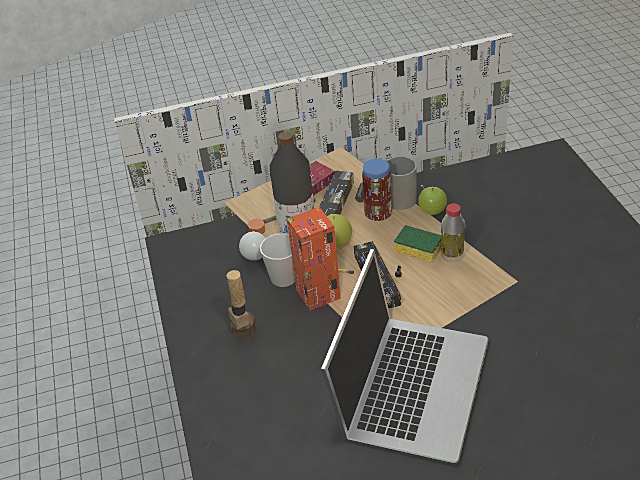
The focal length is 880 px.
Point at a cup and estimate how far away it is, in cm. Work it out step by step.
Pixel: (278, 251)
Edge pixels: (273, 235), (280, 286)
Span in pixels = √((280 - 273)² + (286 - 235)²) = 51 px
Actual span ≈ 11.6 cm
Distance from the camera = focal length · actual span / span in pixels = 880 · 11.6 / 51 = 200.2 cm
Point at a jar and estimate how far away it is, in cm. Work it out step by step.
Pixel: (377, 189)
Edge pixels: (375, 159), (378, 220)
Span in pixels = √((378 - 375)² + (220 - 159)²) = 61 px
Actual span ≈ 14.9 cm
Distance from the camera = focal length · actual span / span in pixels = 880 · 14.9 / 61 = 215.0 cm
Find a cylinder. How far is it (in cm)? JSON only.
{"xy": [236, 288], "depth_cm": 177.4}
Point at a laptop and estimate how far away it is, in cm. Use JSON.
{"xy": [401, 377], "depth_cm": 173.2}
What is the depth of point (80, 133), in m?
3.908
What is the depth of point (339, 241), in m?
2.010
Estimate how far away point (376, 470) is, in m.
1.594
